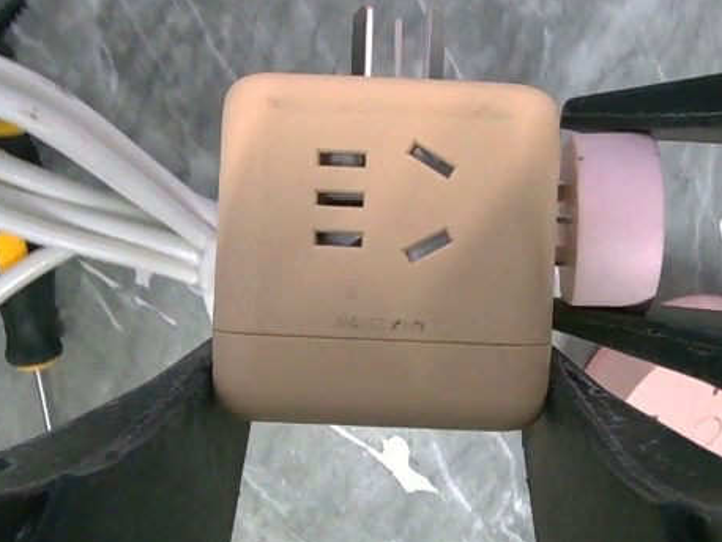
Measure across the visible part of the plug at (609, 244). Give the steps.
True span ≈ 3.2 cm
Edge pixels: (608, 307), (612, 133)
Span in the image = √((612 − 608)² + (307 − 133)²) = 174 px
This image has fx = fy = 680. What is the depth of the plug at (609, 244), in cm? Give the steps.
Depth = focal length × true span ÷ span in the image = 680 × 3.2 ÷ 174 = 12.5 cm
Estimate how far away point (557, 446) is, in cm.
10.3
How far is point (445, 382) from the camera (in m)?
0.110
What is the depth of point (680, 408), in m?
0.279
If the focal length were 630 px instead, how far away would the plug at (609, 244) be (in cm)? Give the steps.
Depth = focal length × true span ÷ span in the image = 630 × 3.2 ÷ 174 = 11.6 cm
